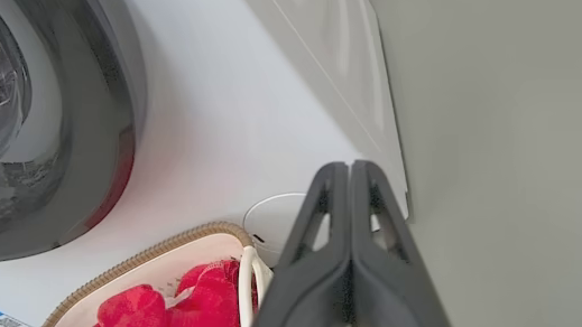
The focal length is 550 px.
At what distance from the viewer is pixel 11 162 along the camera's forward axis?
1.671 feet

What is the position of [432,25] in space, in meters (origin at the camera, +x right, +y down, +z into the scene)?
(0.219, -0.214, 0.829)

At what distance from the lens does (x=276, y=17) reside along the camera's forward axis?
0.456 meters

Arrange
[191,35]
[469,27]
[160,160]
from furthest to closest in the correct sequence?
1. [469,27]
2. [160,160]
3. [191,35]

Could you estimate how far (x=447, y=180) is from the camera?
2.069 ft

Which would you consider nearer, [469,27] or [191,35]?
[191,35]

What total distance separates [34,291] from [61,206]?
0.783 ft

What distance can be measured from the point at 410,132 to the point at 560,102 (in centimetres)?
18.6

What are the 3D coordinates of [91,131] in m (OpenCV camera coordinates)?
(-0.157, -0.026, 0.449)

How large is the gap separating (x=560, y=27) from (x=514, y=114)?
0.151m

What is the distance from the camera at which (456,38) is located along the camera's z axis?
78.0cm

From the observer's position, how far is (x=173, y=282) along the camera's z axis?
633mm

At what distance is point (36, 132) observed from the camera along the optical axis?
1.549 feet

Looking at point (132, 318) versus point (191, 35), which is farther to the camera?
point (132, 318)

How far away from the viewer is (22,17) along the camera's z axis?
38.3 cm

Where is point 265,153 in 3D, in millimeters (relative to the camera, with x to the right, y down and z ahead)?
(-24, -9, 523)

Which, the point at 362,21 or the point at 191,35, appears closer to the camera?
the point at 191,35

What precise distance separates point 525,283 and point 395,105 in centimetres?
33.0

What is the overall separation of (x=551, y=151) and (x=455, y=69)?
0.689ft

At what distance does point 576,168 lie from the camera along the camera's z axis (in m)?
0.544

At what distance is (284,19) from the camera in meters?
0.469

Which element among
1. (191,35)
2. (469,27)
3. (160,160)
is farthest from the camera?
(469,27)

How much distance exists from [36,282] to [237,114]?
0.370 meters
